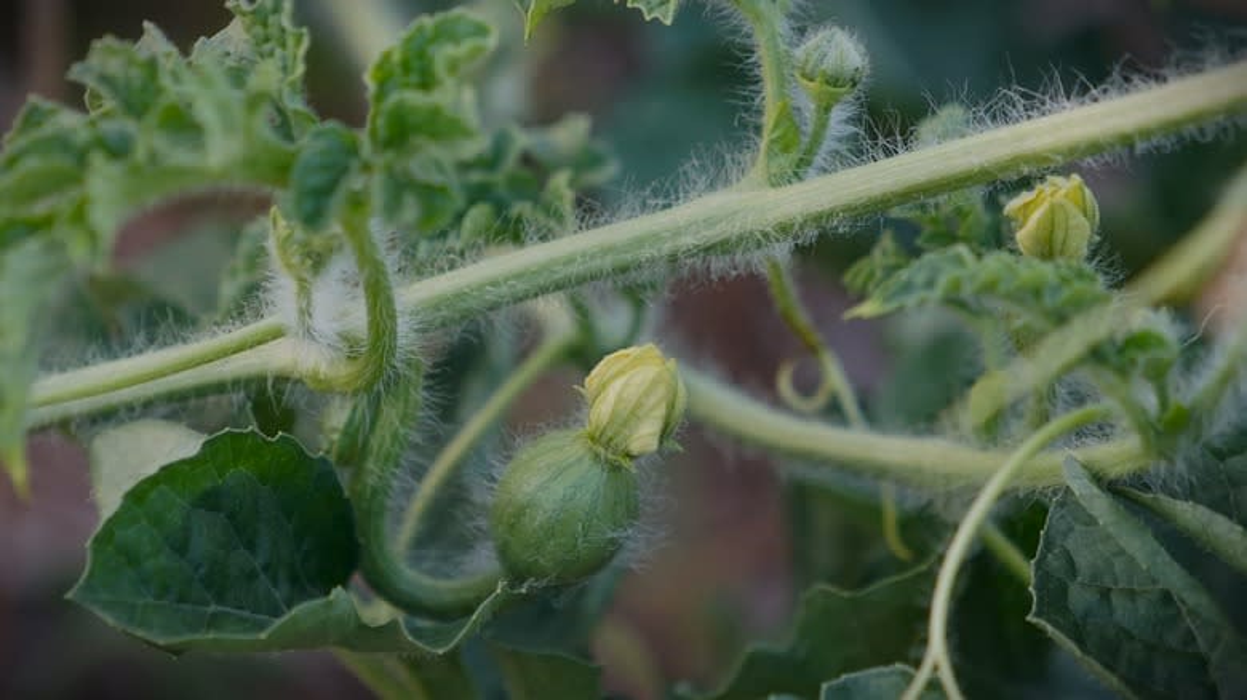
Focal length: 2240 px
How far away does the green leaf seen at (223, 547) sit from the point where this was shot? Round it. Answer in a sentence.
In camera coordinates, the green leaf seen at (223, 547) has a depth of 32 centimetres.
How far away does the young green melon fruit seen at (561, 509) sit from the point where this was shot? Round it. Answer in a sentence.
In camera coordinates, the young green melon fruit seen at (561, 509) has a depth of 32 centimetres.
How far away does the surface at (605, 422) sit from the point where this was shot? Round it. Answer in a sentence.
In camera coordinates, the surface at (605, 422) has a depth of 32 centimetres.
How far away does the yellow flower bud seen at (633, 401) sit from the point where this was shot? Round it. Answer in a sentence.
In camera coordinates, the yellow flower bud seen at (633, 401) has a depth of 32 centimetres.
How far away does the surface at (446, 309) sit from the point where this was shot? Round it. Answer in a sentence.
In camera coordinates, the surface at (446, 309) has a depth of 32 centimetres.
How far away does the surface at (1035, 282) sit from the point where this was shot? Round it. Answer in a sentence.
In camera coordinates, the surface at (1035, 282) has a depth of 29 centimetres.
